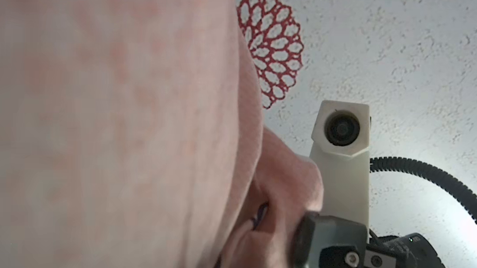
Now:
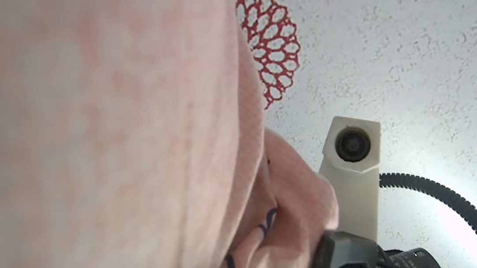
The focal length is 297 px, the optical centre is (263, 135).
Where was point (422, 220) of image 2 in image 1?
[423, 221]
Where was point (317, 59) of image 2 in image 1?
[320, 59]
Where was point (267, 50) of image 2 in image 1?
[271, 50]
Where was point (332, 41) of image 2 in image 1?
[335, 41]
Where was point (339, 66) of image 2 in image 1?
[343, 67]
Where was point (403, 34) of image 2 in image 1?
[406, 35]
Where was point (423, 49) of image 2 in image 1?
[426, 51]
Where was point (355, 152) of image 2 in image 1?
moved
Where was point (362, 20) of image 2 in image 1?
[366, 20]
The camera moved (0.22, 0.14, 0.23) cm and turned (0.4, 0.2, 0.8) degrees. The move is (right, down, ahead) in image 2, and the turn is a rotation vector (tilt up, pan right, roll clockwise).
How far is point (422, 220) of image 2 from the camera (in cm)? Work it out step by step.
Same point in image 1: (423, 221)
Lens distortion: small
Without the rotation = (423, 221) rotated by (-0.4, -0.2, -0.8) degrees = (423, 221)
Parallax in x = 423 - 422 = 1 px, too small to triangulate
Depth by eye ≈ 54.1 cm
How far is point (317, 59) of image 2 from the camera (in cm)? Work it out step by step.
Same point in image 1: (320, 59)
Lens distortion: small, but non-square pixels can throw off triangulation
Depth by eye ≈ 43.8 cm
